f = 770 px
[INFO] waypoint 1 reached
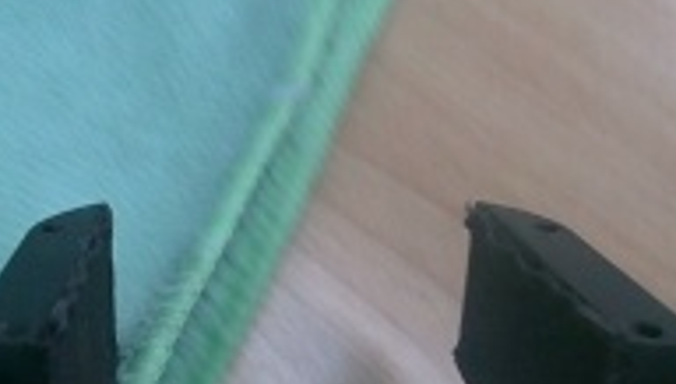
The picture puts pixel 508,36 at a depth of 17.3 cm.
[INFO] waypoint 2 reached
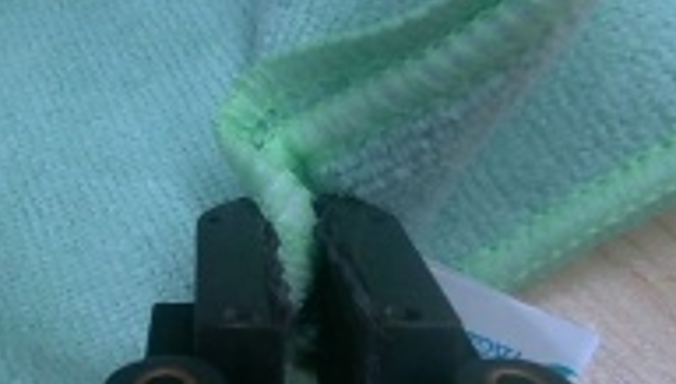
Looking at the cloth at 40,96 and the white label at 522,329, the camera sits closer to the white label.
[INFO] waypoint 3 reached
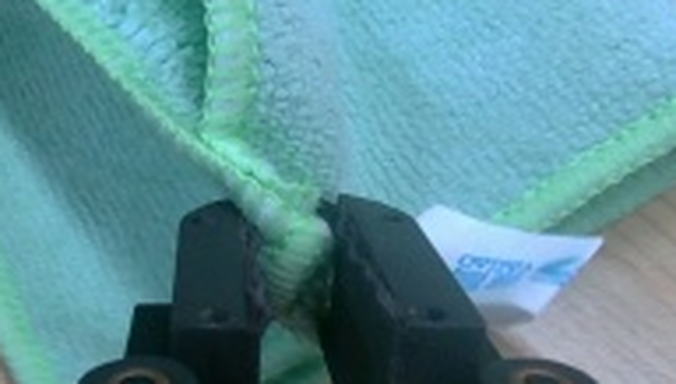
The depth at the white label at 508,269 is 10.1 cm.
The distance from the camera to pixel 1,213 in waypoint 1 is 13.4 cm.
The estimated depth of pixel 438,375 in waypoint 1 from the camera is 13.6 cm.
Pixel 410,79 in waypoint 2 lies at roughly 9.5 cm from the camera.
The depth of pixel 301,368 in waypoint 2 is 9.3 cm.
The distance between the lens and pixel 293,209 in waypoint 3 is 9.6 cm.
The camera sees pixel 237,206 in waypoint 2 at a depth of 9.7 cm.
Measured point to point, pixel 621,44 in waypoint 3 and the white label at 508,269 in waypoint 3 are 5.1 cm apart.
